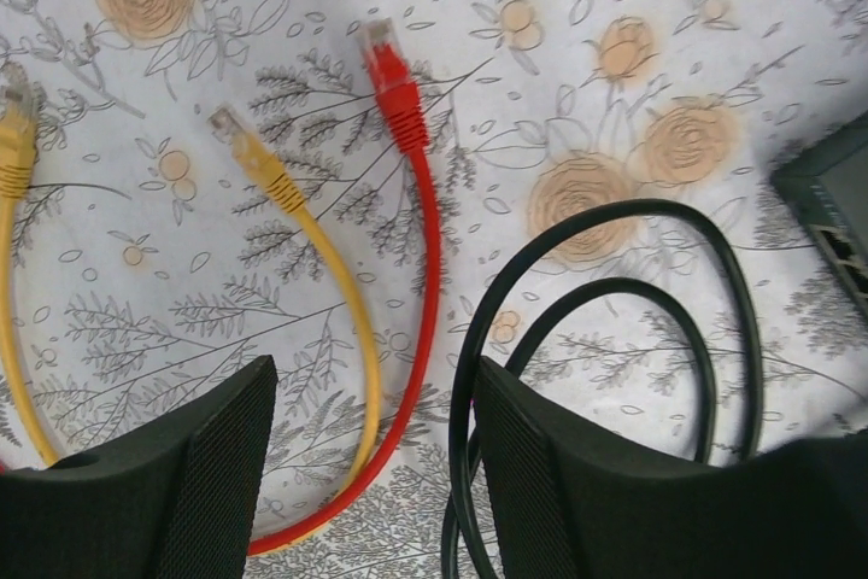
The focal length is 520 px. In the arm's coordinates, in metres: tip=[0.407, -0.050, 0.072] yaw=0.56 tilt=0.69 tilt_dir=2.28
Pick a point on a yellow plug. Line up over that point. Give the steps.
Yellow plug: at (258, 162)
Where the gripper would land: (395, 313)
Offset right in the image ~ -0.045 m
Offset up in the image ~ 0.058 m
Image right, in the arm's axes = (cos(yaw), sin(yaw)) = (cos(0.56), sin(0.56)) = (0.847, 0.531)
Image up, in the arm's axes = (-sin(yaw), cos(yaw)) = (-0.531, 0.847)
Move = offset right * image right + offset up * image up = -0.045 * (0.847, 0.531) + 0.058 * (-0.531, 0.847) = (-0.069, 0.025) m
Goal = tip + move = (0.407, -0.050) + (-0.069, 0.025) = (0.338, -0.025) m
Length of the move = sqrt((-0.069)**2 + 0.025**2) = 0.073 m
Already lined up (within 0.02 m)? 0.073 >= 0.02, so no
